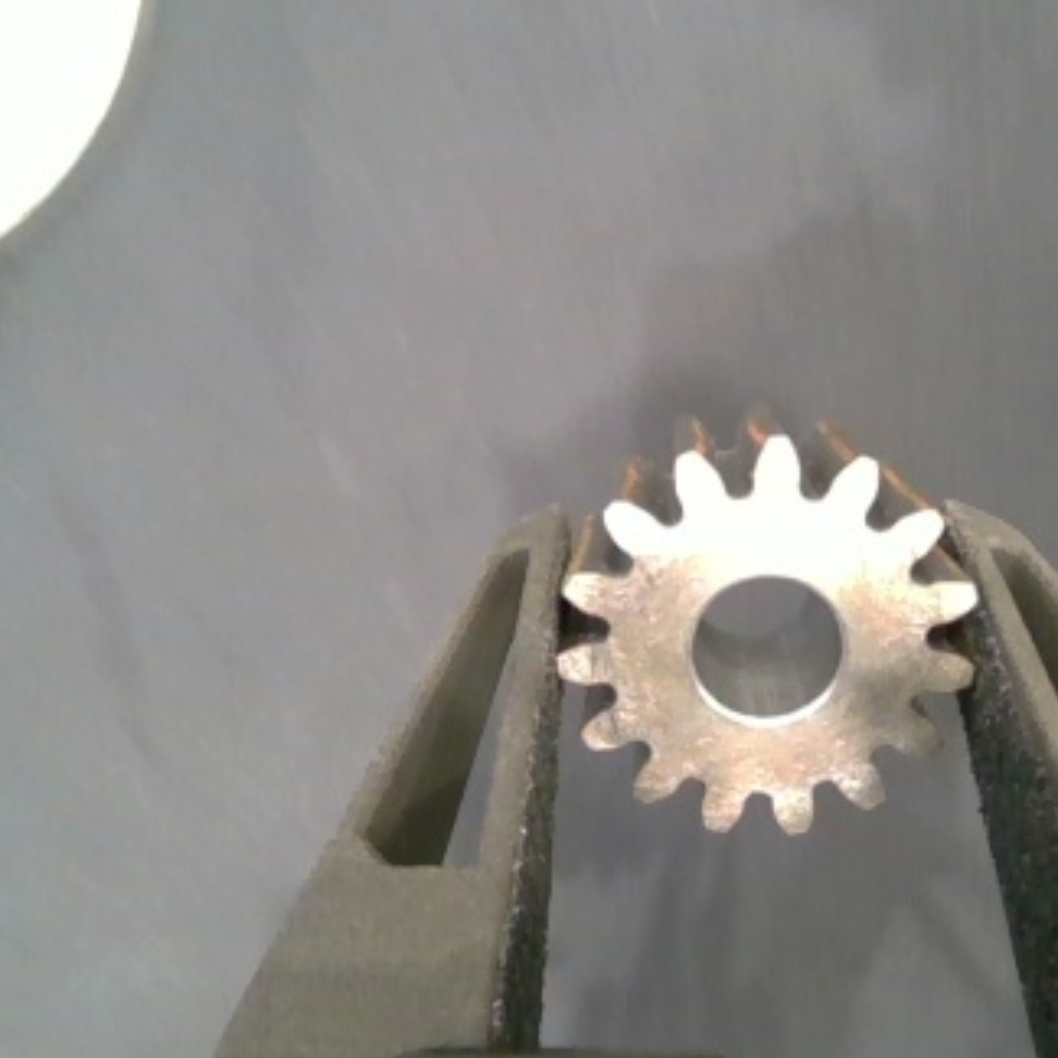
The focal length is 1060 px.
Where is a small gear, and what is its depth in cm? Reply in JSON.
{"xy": [778, 739], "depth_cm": 10.5}
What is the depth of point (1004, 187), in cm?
20.7
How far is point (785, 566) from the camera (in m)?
0.099
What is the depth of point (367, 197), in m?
0.211
